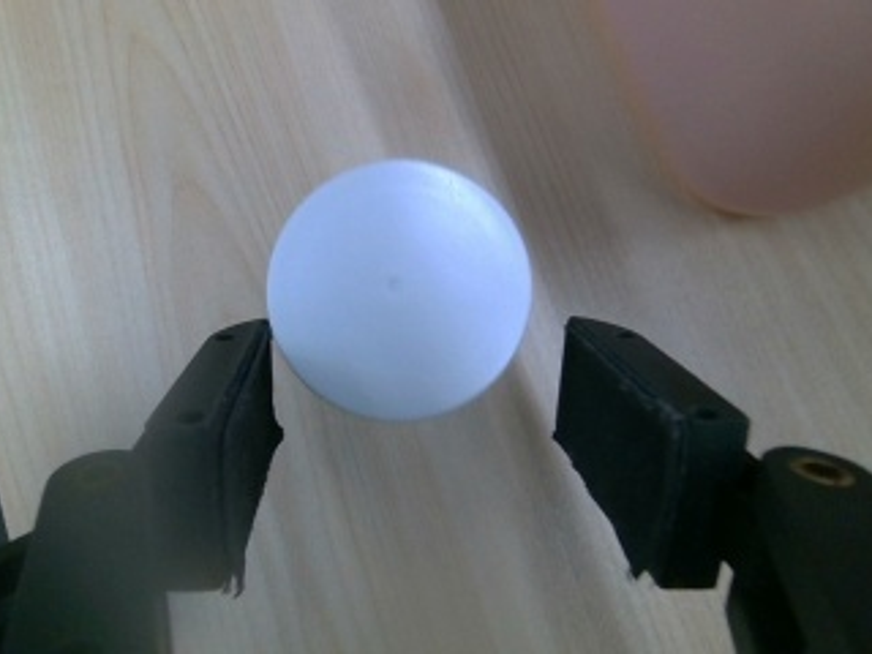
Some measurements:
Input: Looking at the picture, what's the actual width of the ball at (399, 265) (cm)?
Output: 4.4
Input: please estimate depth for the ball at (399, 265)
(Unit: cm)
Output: 9.8
